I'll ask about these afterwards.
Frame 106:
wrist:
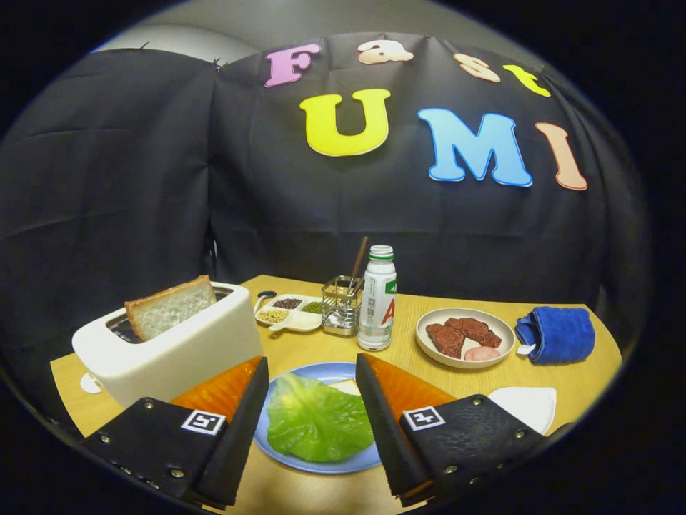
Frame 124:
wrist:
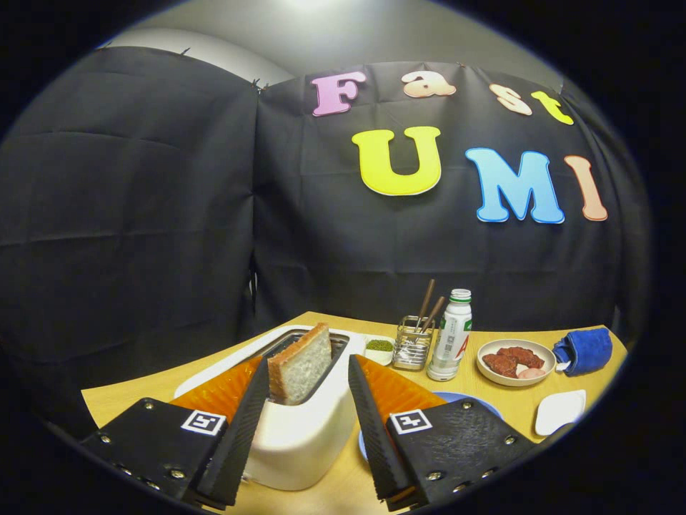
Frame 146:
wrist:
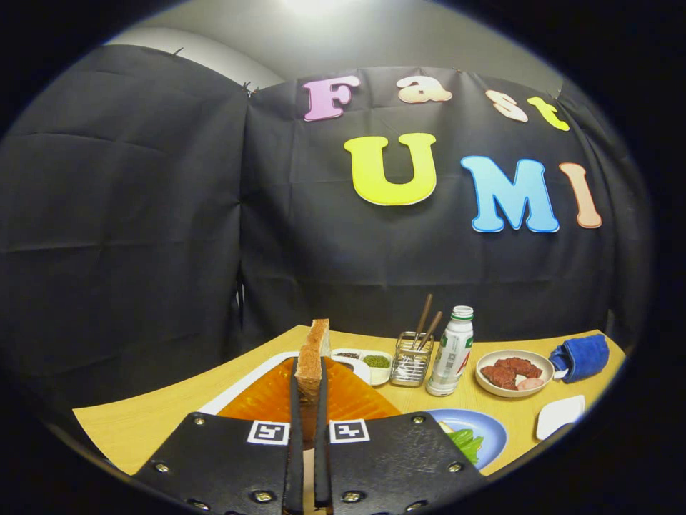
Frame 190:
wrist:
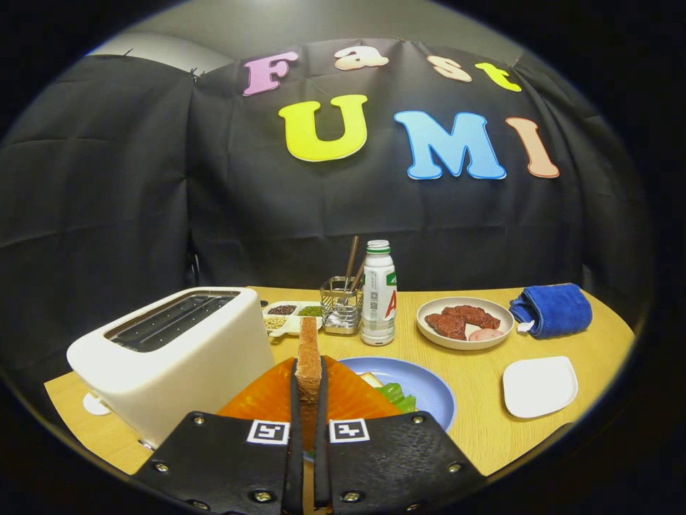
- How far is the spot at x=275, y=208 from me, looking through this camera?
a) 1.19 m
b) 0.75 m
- b
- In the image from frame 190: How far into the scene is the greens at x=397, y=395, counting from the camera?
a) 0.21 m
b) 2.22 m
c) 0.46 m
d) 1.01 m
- a
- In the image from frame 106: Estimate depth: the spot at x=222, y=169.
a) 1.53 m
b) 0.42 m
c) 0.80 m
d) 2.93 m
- c
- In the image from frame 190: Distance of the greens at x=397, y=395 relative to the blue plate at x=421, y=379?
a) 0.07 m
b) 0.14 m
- a
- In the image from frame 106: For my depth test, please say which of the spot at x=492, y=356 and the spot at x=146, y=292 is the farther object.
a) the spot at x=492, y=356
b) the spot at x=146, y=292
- b
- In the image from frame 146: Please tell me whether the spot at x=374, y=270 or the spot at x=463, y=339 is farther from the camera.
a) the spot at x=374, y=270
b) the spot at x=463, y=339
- a
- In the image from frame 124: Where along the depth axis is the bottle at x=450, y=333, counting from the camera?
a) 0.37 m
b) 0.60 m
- a
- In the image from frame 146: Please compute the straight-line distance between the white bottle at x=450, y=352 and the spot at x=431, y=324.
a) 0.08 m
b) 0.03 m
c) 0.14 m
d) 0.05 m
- c
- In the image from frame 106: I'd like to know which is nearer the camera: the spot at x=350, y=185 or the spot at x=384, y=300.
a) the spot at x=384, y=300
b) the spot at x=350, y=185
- a
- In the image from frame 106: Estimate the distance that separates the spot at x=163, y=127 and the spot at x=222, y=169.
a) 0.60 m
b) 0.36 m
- b
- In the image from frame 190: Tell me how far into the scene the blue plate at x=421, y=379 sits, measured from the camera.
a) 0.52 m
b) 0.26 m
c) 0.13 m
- b
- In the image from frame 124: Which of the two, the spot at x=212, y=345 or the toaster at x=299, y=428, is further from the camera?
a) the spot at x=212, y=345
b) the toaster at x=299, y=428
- a
